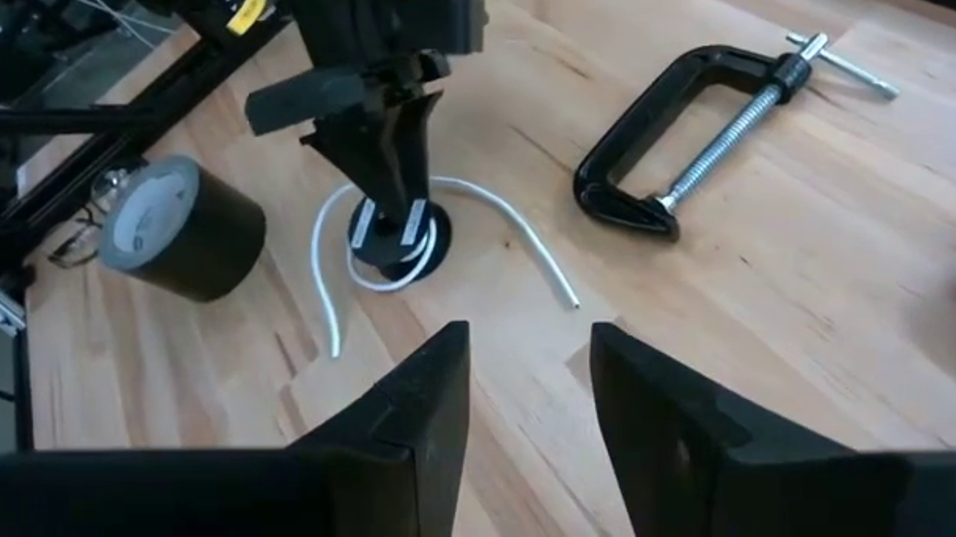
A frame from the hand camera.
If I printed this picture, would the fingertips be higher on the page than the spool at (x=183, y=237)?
No.

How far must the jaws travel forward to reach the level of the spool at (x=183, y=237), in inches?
Around 10.5 inches to go.

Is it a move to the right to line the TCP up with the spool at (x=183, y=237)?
No

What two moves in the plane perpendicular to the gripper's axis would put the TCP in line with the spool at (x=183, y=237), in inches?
The gripper should go 9.5 inches to the left and 2.6 inches down.

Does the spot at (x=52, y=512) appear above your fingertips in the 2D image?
No.

